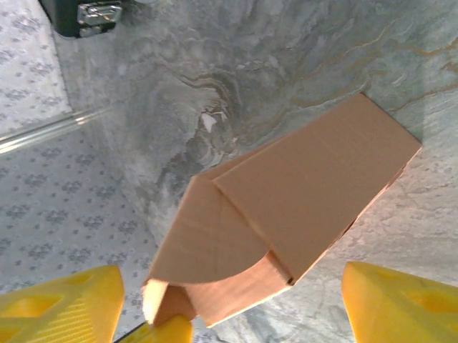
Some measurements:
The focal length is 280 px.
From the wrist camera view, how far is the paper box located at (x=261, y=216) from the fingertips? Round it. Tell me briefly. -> The distance from the fingertips to the paper box located at (x=261, y=216) is 0.02 m.
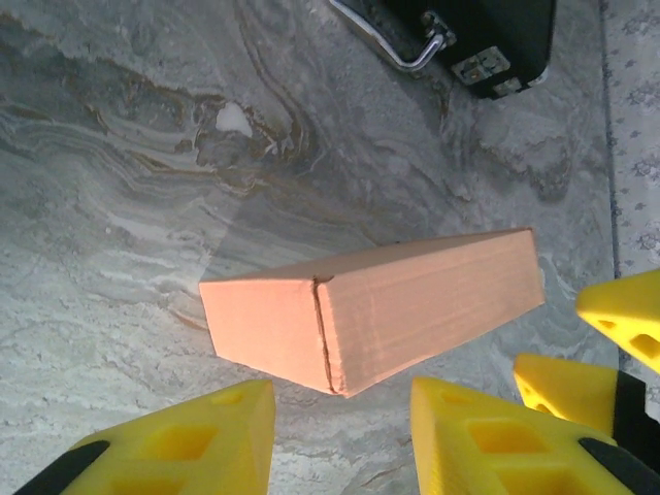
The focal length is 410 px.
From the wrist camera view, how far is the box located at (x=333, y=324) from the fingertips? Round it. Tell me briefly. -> The distance from the fingertips to the box located at (x=333, y=324) is 0.04 m.
